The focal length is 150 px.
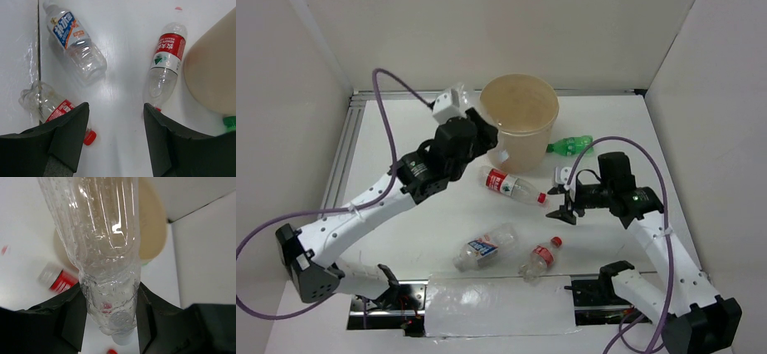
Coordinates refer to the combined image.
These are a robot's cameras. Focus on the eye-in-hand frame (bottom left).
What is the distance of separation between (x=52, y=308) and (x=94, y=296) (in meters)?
0.049

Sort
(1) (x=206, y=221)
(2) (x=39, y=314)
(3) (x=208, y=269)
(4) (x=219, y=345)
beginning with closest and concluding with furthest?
(4) (x=219, y=345) → (2) (x=39, y=314) → (3) (x=208, y=269) → (1) (x=206, y=221)

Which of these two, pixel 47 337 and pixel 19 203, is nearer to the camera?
pixel 47 337

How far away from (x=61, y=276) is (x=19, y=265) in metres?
0.113

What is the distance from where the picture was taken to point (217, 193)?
25.74 inches

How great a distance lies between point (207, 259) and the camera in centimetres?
68.5

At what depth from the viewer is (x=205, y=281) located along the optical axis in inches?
26.61

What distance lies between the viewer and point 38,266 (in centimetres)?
38.9

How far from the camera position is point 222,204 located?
2.206 feet

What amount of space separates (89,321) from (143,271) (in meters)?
0.311

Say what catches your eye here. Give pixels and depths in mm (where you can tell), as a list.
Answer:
- red-label bottle [59, 280]: 355 mm
- clear bottle [107, 251]
- bin [151, 225]: 390 mm

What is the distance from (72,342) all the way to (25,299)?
0.332 m

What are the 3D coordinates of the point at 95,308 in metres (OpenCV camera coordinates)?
(-0.020, 0.036, 0.125)

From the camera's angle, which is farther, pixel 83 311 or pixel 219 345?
pixel 83 311

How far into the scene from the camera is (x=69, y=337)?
0.286ft

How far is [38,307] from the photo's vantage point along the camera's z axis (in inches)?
3.00

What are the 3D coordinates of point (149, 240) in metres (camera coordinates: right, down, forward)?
(0.082, -0.067, 0.372)

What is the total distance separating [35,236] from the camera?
39.8cm
